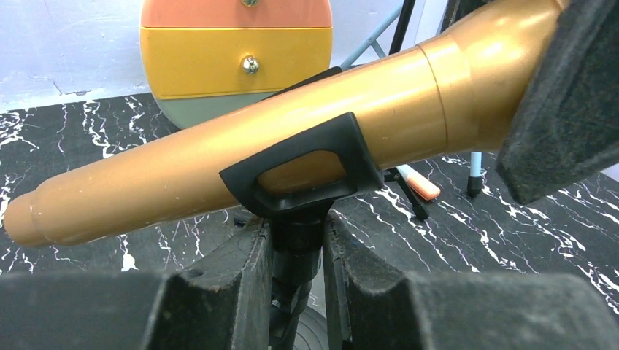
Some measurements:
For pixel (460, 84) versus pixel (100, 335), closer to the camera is pixel (100, 335).
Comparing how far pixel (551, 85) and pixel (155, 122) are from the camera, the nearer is pixel (551, 85).
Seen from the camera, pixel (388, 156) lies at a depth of 9.2 centimeters.
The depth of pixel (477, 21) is 8.1 centimeters.
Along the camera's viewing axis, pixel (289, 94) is 9.7 centimeters out.
